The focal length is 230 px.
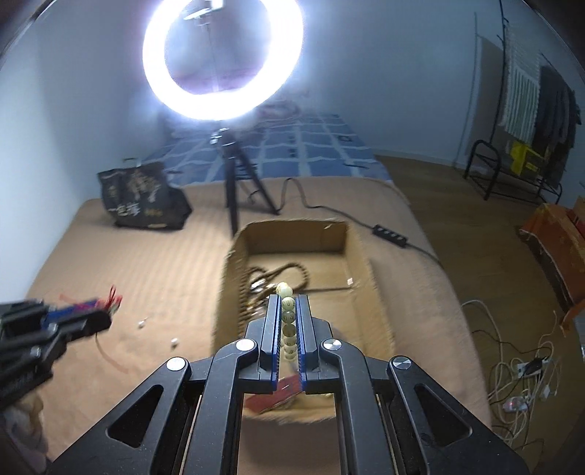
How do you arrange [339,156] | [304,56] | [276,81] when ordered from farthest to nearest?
[304,56]
[339,156]
[276,81]

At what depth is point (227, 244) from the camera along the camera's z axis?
1.310ft

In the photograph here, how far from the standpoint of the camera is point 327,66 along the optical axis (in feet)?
3.752

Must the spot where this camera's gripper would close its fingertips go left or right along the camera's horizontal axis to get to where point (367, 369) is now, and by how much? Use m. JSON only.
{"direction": "right", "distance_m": 0.026}

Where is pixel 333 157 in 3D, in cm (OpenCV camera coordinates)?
(15.6, -29.2, 71.6)

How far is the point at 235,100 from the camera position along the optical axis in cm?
27.5

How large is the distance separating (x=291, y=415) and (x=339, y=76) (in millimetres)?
1683

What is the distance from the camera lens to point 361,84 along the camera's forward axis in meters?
1.217

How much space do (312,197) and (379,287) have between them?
0.875ft

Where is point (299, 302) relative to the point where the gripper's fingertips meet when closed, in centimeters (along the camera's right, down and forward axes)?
(0.5, -0.5, -1.3)

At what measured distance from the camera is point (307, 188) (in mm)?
535

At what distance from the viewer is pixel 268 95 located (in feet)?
0.864

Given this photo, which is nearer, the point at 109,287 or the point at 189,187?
the point at 109,287

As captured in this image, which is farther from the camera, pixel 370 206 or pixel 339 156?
pixel 339 156

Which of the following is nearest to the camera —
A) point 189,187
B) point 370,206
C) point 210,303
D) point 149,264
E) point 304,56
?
point 210,303

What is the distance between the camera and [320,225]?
33.8 cm

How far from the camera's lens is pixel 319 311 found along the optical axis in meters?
0.289

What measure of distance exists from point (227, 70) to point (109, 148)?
733 millimetres

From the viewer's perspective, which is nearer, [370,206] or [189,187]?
[370,206]

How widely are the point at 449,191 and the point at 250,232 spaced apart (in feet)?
4.850

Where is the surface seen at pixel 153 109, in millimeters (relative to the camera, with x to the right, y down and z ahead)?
(-692, -692, 856)

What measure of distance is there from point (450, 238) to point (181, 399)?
3.830ft

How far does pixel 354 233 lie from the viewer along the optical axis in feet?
1.028

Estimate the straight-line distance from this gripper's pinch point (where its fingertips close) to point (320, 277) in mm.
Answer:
206

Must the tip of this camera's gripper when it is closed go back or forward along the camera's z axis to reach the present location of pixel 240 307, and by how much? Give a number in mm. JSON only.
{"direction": "forward", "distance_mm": 157}

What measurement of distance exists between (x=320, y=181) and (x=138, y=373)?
1.833 feet

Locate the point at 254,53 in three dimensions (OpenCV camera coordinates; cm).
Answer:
(-4.5, -25.7, 22.1)
